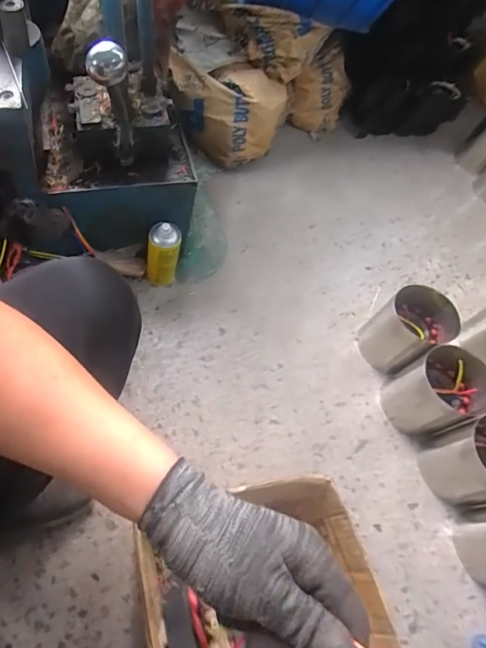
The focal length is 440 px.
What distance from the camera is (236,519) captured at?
0.320 meters

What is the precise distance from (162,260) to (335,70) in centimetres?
75.4

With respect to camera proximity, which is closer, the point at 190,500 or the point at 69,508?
the point at 190,500

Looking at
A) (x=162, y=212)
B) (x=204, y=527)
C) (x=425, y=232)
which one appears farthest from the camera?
(x=425, y=232)

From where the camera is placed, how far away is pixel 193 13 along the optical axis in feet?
3.084

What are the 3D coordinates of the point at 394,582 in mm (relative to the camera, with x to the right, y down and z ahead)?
(225, 397, 837)

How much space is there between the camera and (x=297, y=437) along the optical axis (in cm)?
89.2

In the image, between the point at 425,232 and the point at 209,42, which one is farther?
the point at 425,232

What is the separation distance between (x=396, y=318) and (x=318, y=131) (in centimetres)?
65.0

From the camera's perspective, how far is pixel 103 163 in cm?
75.1

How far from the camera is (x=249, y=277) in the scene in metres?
1.018

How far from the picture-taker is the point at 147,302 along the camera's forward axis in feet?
3.036

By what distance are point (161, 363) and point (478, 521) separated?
1.907 ft

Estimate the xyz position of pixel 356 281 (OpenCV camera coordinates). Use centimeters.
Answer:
(25.0, -11.1, 107.7)

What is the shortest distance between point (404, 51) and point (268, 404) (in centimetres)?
115.2

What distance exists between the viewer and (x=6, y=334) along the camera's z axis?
12.43 inches

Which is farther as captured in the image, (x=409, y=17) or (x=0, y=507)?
(x=409, y=17)

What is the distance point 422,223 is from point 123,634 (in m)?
1.079

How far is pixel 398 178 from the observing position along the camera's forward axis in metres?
1.258

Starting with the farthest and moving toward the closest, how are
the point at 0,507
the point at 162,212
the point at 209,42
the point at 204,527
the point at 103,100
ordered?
the point at 209,42 → the point at 162,212 → the point at 103,100 → the point at 0,507 → the point at 204,527

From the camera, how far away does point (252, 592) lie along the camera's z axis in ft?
0.981

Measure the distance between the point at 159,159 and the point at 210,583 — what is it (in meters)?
0.692

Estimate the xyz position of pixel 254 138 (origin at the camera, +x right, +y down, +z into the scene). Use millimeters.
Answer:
(26, -477, 1085)
